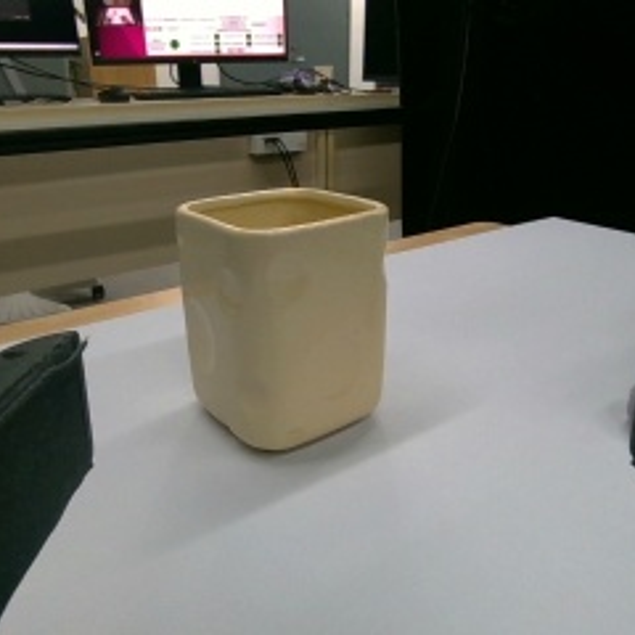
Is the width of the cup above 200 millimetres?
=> no
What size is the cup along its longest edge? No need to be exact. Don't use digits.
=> one hundred thirty-seven millimetres
